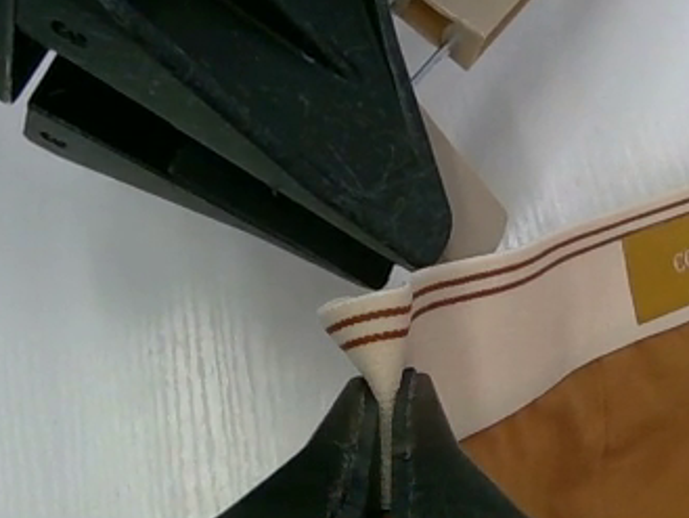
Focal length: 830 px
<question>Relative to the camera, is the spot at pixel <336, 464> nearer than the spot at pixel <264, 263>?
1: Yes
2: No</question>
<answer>1</answer>
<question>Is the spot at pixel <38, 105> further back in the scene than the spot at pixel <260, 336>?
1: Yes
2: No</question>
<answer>2</answer>
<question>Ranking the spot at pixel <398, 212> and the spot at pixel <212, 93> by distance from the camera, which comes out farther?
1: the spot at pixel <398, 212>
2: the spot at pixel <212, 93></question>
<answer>1</answer>
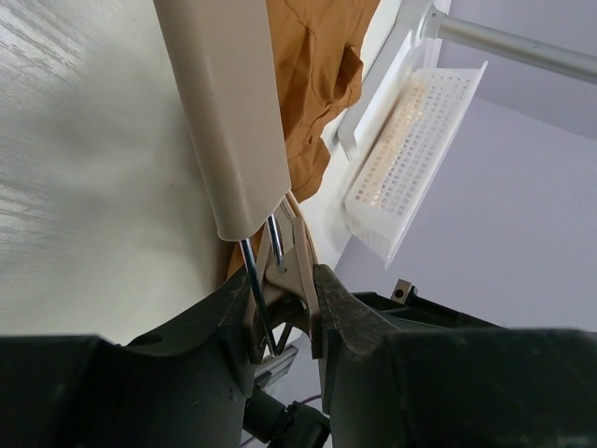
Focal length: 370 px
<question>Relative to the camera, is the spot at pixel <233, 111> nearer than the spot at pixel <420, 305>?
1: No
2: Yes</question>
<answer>2</answer>
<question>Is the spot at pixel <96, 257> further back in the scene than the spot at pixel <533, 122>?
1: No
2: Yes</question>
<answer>1</answer>
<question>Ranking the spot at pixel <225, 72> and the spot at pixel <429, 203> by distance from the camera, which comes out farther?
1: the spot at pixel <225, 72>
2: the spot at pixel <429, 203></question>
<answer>2</answer>
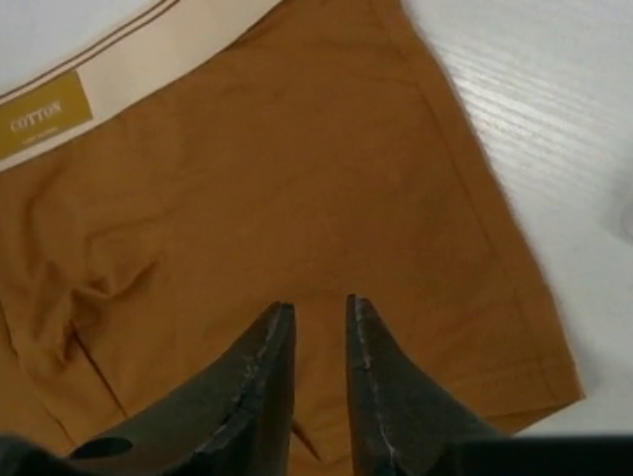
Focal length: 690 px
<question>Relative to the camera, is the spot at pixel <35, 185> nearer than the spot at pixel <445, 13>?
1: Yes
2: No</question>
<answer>2</answer>
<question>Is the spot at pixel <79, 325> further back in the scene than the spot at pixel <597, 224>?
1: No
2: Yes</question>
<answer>2</answer>
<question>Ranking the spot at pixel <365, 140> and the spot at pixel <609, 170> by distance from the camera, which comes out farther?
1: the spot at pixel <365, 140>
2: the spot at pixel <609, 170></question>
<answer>1</answer>
